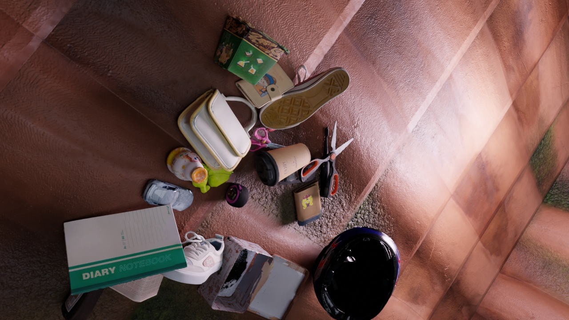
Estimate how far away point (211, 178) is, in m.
0.938
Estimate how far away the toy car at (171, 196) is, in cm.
90.2
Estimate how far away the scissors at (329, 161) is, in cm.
115.1
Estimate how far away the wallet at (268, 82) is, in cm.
94.1
